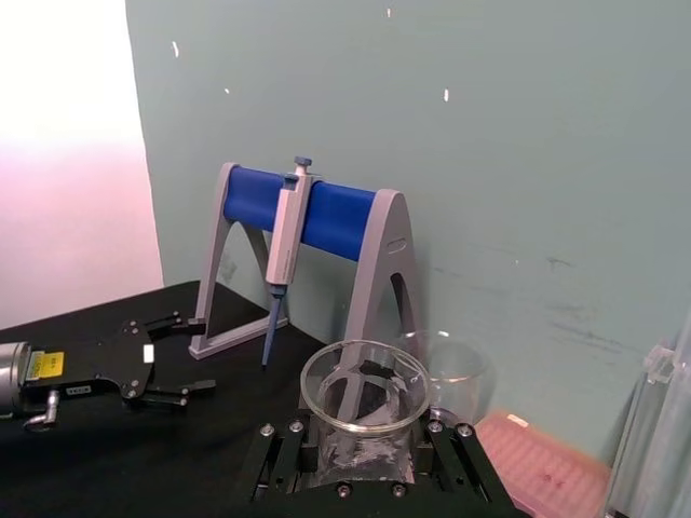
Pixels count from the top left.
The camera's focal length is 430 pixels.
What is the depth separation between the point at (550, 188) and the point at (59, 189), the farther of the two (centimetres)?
56.6 cm

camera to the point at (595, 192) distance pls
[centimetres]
34.8 cm

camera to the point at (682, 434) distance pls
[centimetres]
33.7 cm

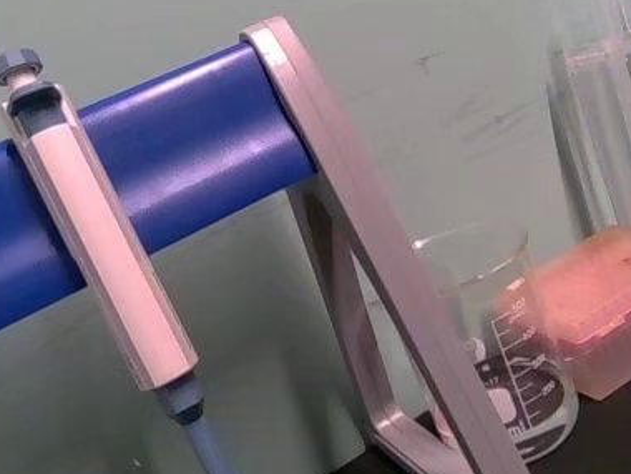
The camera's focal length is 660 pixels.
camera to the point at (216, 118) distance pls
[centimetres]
28.6 cm

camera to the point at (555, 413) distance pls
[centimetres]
43.7 cm

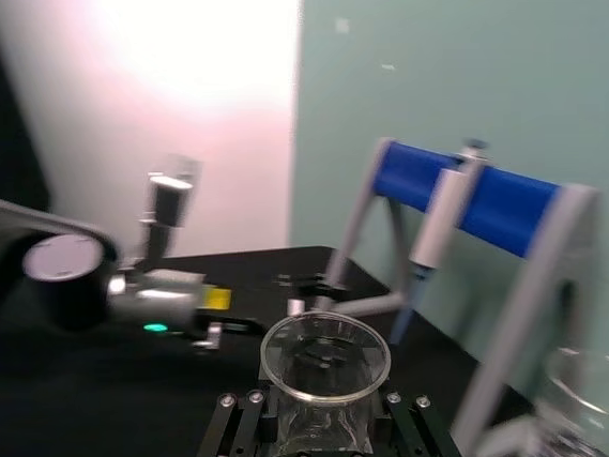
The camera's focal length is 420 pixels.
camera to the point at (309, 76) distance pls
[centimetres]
101.0 cm

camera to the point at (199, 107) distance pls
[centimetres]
102.4 cm

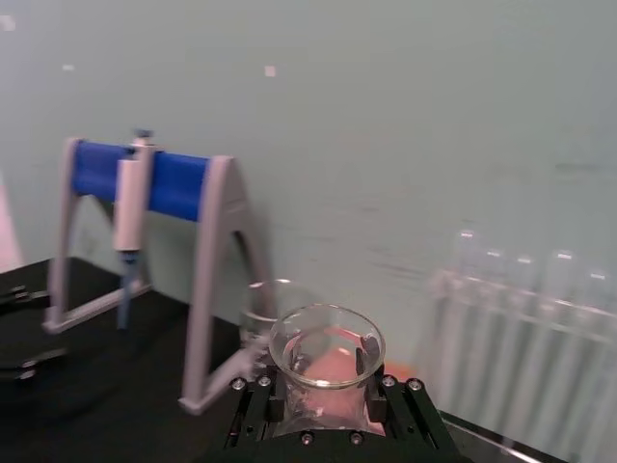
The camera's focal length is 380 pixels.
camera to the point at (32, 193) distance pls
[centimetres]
86.0 cm

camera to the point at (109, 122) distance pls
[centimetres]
62.6 cm

